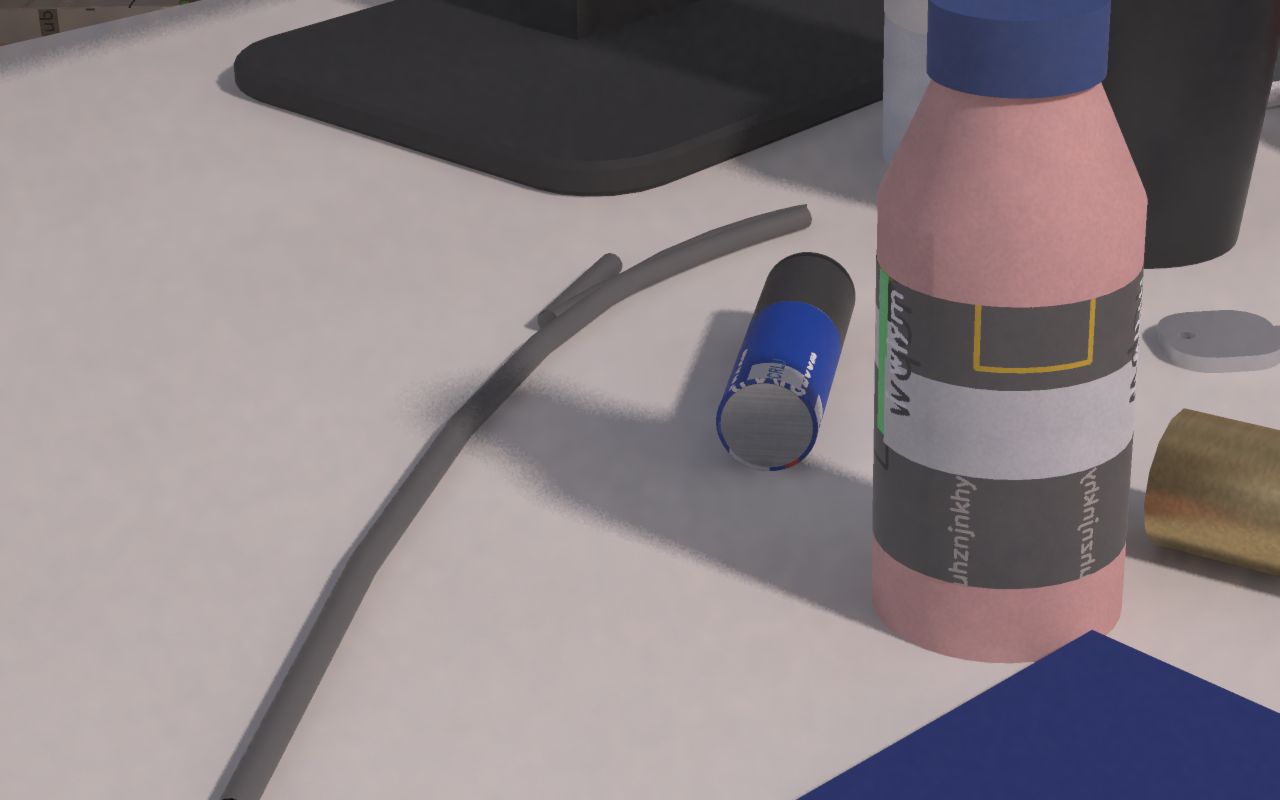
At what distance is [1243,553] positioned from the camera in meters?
0.46

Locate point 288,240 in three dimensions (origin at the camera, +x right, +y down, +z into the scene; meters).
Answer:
(-0.090, -0.041, 0.638)

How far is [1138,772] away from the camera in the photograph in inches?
15.63

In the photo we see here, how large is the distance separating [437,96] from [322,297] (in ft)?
0.41

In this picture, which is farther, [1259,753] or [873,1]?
[873,1]

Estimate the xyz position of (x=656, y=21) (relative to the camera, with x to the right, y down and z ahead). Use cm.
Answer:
(0.5, -11.7, 77.2)

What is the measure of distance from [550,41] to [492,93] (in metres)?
0.05

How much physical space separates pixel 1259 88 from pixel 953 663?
21.3cm

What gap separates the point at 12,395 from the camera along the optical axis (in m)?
0.56

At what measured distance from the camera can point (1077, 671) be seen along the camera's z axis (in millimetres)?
425

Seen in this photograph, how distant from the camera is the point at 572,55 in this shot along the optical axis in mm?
743

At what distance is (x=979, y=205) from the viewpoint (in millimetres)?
409

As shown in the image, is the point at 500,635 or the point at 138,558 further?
the point at 138,558

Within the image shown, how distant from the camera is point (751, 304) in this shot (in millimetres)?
592

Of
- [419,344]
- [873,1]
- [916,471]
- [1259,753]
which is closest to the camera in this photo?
[1259,753]

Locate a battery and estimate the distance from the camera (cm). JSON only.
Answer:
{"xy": [787, 363], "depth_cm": 51.0}

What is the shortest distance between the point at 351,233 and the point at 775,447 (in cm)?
17.5

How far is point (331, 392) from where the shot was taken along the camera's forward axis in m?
0.55
